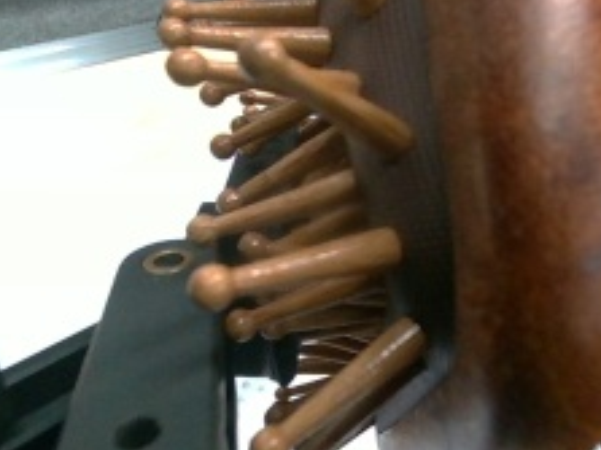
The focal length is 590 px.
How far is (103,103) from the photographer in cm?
37.6

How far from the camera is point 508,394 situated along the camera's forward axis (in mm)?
54

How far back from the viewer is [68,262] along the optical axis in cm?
29.6

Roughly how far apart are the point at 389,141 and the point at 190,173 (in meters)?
0.294

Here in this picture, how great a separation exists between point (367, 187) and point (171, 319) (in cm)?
3.0

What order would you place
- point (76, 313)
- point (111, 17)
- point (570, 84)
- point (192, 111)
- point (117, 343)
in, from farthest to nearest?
point (111, 17) → point (192, 111) → point (76, 313) → point (117, 343) → point (570, 84)

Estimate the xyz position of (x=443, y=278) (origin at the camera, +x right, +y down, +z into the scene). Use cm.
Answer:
(1.6, 0.6, 6.3)

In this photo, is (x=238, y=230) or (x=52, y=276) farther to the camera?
(x=52, y=276)

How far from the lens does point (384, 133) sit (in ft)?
0.221

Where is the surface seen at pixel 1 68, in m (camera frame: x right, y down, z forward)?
(-0.555, -0.293, 1.136)

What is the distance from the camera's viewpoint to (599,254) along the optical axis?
4.8cm

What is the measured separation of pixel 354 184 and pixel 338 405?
0.096ft

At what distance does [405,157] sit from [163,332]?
3.5cm

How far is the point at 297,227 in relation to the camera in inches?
3.33

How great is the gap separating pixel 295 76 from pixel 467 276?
1.20 inches

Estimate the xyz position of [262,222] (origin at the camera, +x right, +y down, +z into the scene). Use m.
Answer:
(-0.005, 0.000, 0.084)

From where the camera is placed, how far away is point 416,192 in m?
0.066

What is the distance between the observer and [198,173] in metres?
0.353

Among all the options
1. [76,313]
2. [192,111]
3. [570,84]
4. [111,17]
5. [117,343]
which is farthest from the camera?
[111,17]

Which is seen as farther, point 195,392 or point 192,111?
point 192,111

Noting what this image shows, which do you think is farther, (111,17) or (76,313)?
(111,17)

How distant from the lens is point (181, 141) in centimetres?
37.1

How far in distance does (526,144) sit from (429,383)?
33 millimetres
